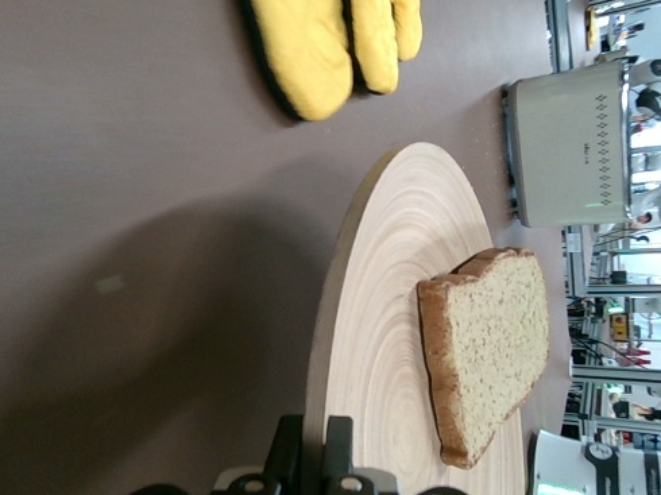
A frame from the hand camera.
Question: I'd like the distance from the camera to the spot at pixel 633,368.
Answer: 150.5 cm

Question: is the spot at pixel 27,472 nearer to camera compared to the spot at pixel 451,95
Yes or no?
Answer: Yes

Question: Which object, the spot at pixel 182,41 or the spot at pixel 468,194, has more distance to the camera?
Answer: The spot at pixel 468,194

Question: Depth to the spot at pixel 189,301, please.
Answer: 24.1 cm

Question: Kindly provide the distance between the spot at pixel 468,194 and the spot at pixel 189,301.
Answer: 16.9 cm

